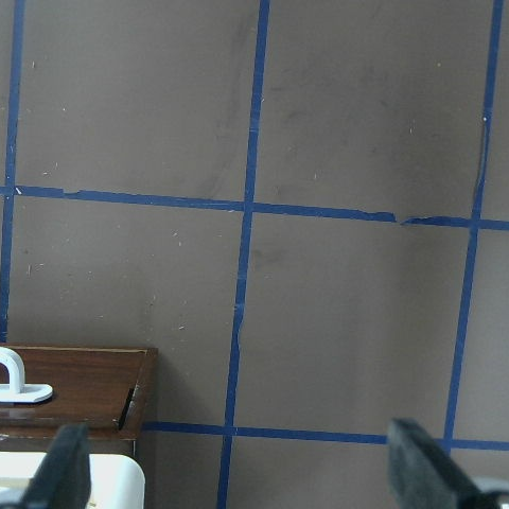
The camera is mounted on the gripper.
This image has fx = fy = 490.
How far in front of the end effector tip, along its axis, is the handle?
Around 21.4 cm
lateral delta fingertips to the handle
Left 15.2 cm
